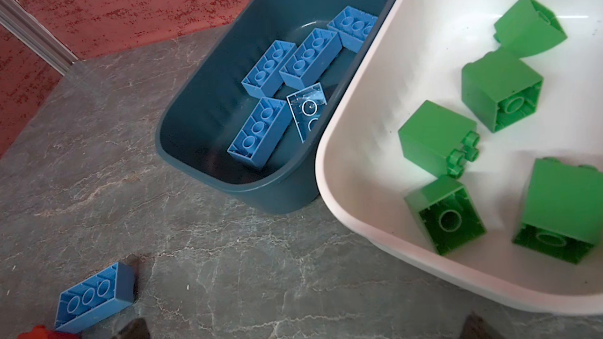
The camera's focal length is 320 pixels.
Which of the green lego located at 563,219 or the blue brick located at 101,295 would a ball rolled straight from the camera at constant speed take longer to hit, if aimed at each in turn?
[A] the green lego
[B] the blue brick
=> [B]
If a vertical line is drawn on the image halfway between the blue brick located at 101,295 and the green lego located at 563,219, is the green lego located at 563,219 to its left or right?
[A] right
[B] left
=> [A]
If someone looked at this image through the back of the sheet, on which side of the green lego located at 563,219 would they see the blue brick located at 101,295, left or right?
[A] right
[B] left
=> [A]
